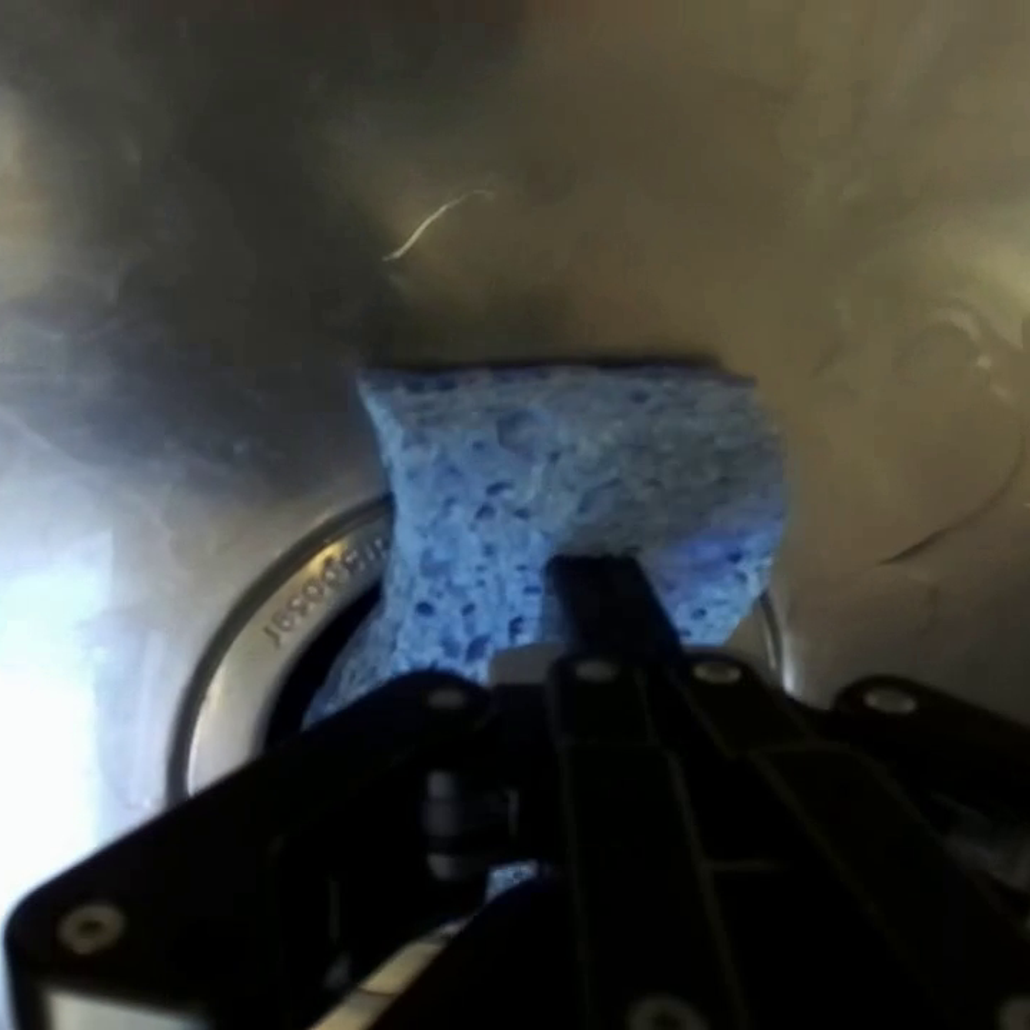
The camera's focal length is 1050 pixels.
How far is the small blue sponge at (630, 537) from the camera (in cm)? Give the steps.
Physical size ≈ 6.4 cm
Opposite edges: (392, 544), (780, 534)
Size in the image = √((780 − 392)² + (544 − 534)²) = 388 px
Depth = focal length × physical size / size in the image = 1050 × 6.4 / 388 = 17.3 cm
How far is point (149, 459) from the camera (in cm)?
15.6
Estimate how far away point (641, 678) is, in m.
0.129
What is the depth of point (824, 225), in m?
0.166
